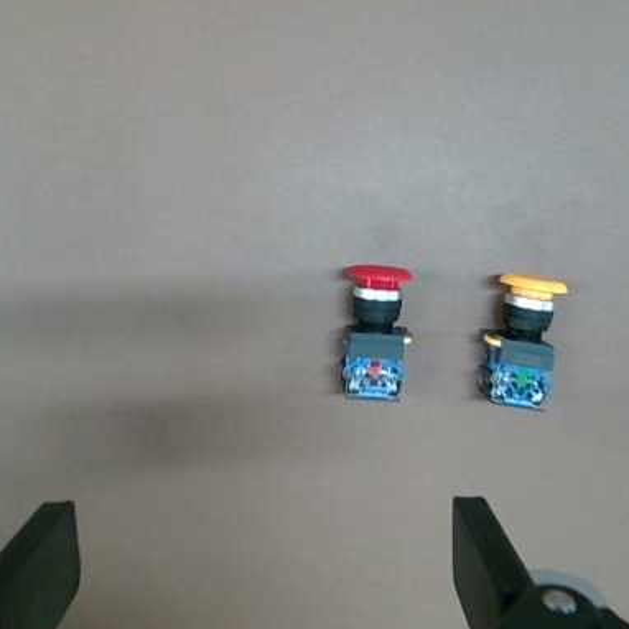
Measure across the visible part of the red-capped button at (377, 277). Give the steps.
Real size ~ 3.6 cm
Opposite edges: (346, 274), (408, 280)
Size in pixels = sqrt((408 - 346)**2 + (280 - 274)**2) = 62 px
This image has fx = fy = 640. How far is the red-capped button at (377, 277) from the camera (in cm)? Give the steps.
Distance from the camera = focal length * real size / size in pixels = 640 * 3.6 / 62 = 37.2 cm
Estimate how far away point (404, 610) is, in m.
0.407
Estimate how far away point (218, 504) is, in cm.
40.1
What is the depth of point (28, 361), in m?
0.393
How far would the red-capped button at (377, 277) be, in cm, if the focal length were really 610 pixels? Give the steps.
Distance from the camera = focal length * real size / size in pixels = 610 * 3.6 / 62 = 35.4 cm
